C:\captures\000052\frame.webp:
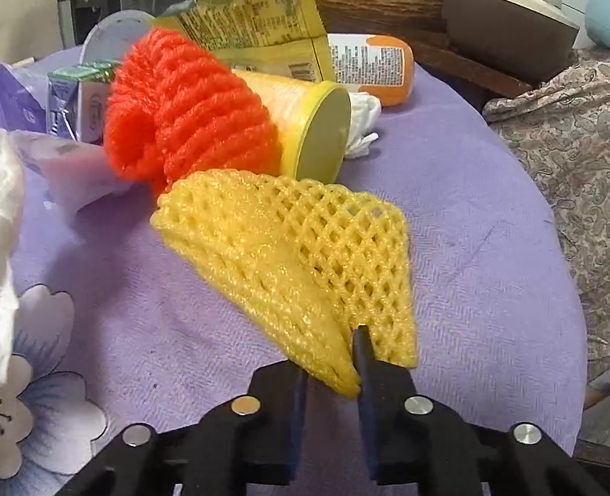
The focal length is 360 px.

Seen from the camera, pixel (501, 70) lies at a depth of 47.2 cm.
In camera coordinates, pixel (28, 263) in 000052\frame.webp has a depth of 15.7 cm.
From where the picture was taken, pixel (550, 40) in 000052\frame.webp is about 38.7 cm away.
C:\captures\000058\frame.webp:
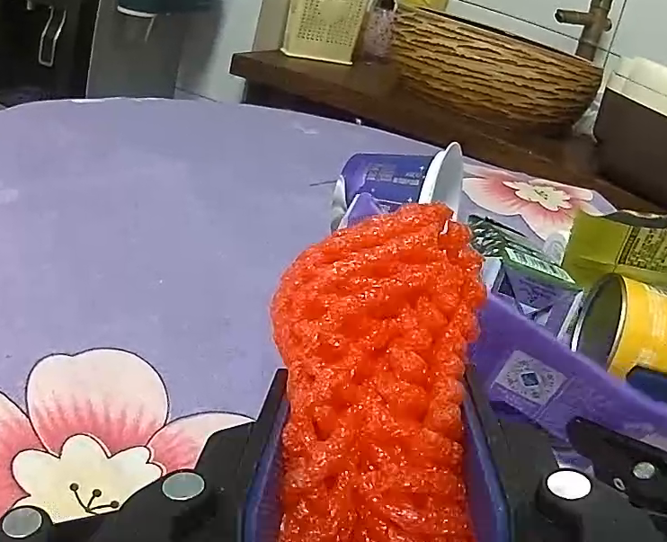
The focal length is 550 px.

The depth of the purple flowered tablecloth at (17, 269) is 25.5 cm.
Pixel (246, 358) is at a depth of 24.9 cm.
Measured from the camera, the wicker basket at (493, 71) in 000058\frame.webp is 74.7 cm away.
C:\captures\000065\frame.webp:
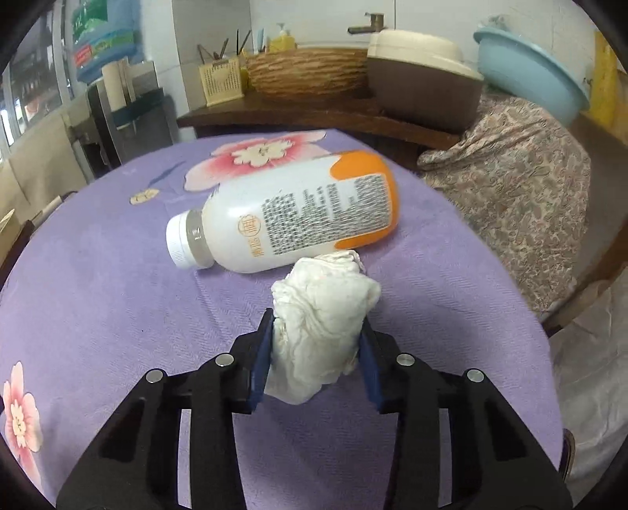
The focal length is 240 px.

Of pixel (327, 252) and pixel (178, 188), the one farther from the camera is pixel (178, 188).
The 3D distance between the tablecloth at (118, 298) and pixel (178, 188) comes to 12.9 cm.
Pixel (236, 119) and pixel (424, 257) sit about 59.1 cm from each other.
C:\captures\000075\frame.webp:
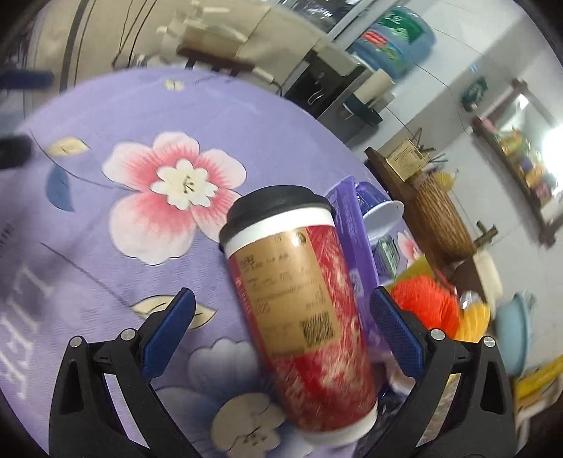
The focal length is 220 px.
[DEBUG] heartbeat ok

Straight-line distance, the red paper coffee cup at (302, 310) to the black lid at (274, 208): 5.8 cm.
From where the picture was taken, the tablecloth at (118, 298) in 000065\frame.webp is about 14.1 cm away.
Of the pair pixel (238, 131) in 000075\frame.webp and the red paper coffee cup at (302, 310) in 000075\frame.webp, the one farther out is pixel (238, 131) in 000075\frame.webp.
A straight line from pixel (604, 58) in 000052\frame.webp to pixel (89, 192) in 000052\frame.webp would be 72.2 cm long.
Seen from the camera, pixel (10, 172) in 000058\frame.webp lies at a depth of 32.7 cm.
